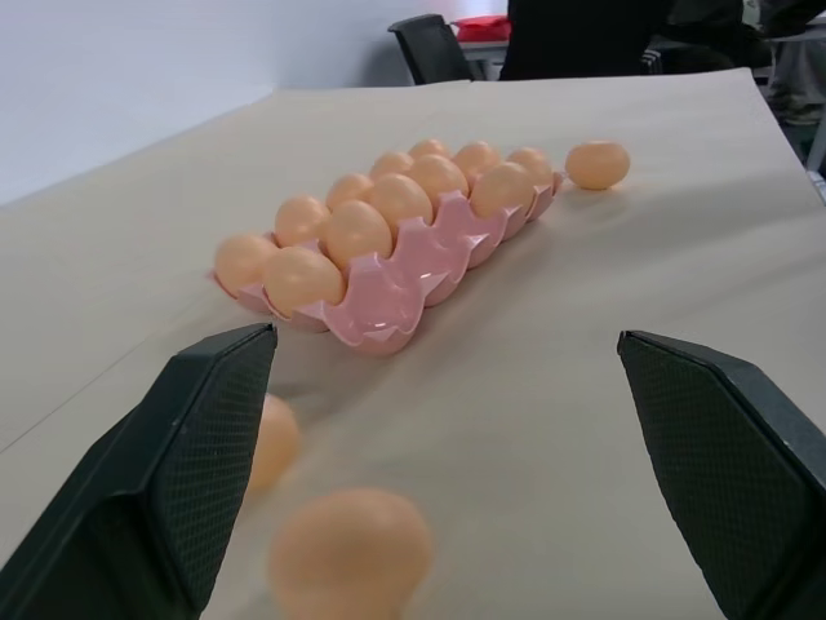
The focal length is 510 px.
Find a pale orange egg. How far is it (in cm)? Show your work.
Pixel: (300, 277)
Edges: (265, 288), (337, 268)
Apparent size = √((337 − 265)² + (288 − 268)²) = 75 px
Real size ≈ 3.8 cm
Depth = focal length × real size / apparent size = 510 × 3.8 / 75 = 25.8 cm
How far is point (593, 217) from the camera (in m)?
0.369
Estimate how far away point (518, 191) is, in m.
0.315
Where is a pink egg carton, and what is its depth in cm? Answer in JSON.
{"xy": [377, 317], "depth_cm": 25.1}
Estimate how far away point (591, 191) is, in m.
0.404
